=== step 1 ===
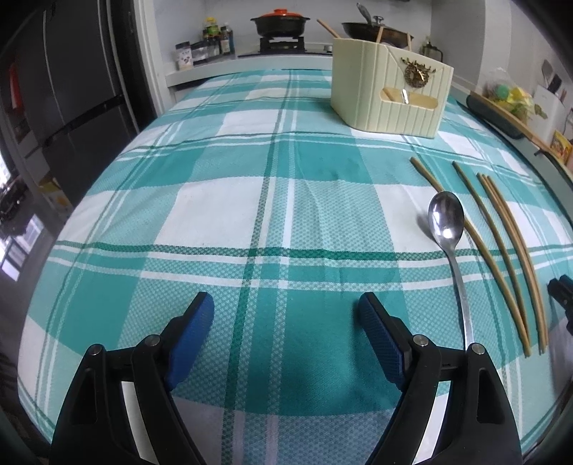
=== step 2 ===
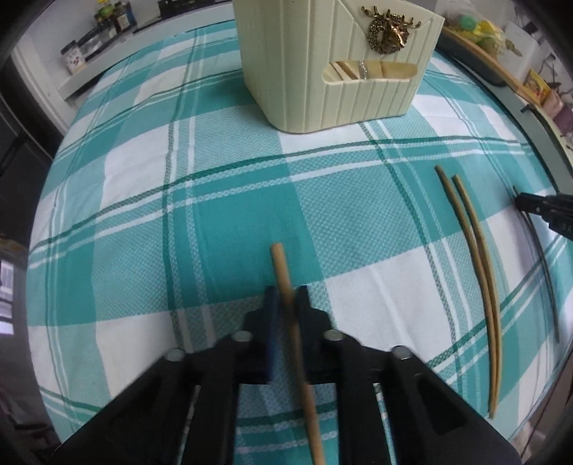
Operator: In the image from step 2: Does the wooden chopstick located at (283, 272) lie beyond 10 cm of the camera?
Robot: Yes.
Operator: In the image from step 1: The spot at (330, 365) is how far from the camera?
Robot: 9.3 cm.
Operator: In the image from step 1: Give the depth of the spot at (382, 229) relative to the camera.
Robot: 14.6 cm.
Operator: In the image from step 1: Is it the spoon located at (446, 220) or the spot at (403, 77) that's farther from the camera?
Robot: The spot at (403, 77).
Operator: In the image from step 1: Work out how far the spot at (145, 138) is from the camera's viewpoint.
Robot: 27.3 cm.
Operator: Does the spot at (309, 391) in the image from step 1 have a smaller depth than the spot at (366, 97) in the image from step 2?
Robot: Yes.
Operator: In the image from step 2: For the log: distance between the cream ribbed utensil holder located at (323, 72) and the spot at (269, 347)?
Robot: 15.5 cm.
